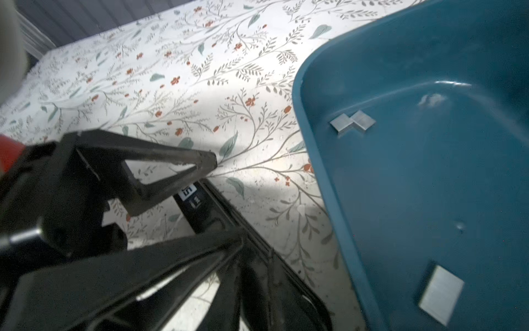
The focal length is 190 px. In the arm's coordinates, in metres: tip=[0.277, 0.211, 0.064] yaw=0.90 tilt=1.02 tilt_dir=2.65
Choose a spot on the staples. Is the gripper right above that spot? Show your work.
Staples: pixel (363, 120)
Going straight down, the gripper lands at: (264, 269)
Gap right in the picture ≈ 0.090 m
Gap up in the picture ≈ 0.106 m
Picture right, in the arm's axes = (cos(yaw), sin(yaw)) = (cos(0.90), sin(0.90)) = (0.622, 0.783)
Picture up, in the arm's axes = (-sin(yaw), cos(yaw)) = (-0.783, 0.622)
Move = gap right × picture right + gap up × picture up = 0.090 × (0.622, 0.783) + 0.106 × (-0.783, 0.622) = (-0.027, 0.136) m
Goal = tip + move = (0.277, 0.211) + (-0.027, 0.136) = (0.250, 0.347) m
Length of the move = √((-0.027)² + 0.136²) = 0.139 m
Lined up (within 0.02 m)? 0.139 ≥ 0.02, so no
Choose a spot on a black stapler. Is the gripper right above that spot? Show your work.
Black stapler: pixel (206, 206)
Going straight down, the gripper lands at: (264, 269)
Gap right in the picture ≈ -0.048 m
Gap up in the picture ≈ 0.043 m
Picture right, in the arm's axes = (cos(yaw), sin(yaw)) = (cos(0.90), sin(0.90)) = (0.622, 0.783)
Picture up, in the arm's axes = (-sin(yaw), cos(yaw)) = (-0.783, 0.622)
Move = gap right × picture right + gap up × picture up = -0.048 × (0.622, 0.783) + 0.043 × (-0.783, 0.622) = (-0.064, -0.011) m
Goal = tip + move = (0.277, 0.211) + (-0.064, -0.011) = (0.213, 0.200) m
Length of the move = √((-0.064)² + (-0.011)²) = 0.065 m
Lined up (within 0.02 m)? 0.065 ≥ 0.02, so no
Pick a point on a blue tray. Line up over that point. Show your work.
Blue tray: pixel (315, 85)
Going straight down, the gripper lands at: (264, 269)
Gap right in the picture ≈ 0.049 m
Gap up in the picture ≈ 0.115 m
Picture right, in the arm's axes = (cos(yaw), sin(yaw)) = (cos(0.90), sin(0.90)) = (0.622, 0.783)
Picture up, in the arm's axes = (-sin(yaw), cos(yaw)) = (-0.783, 0.622)
Move = gap right × picture right + gap up × picture up = 0.049 × (0.622, 0.783) + 0.115 × (-0.783, 0.622) = (-0.060, 0.110) m
Goal = tip + move = (0.277, 0.211) + (-0.060, 0.110) = (0.217, 0.321) m
Length of the move = √((-0.060)² + 0.110²) = 0.125 m
Already lined up (within 0.02 m)? 0.125 ≥ 0.02, so no
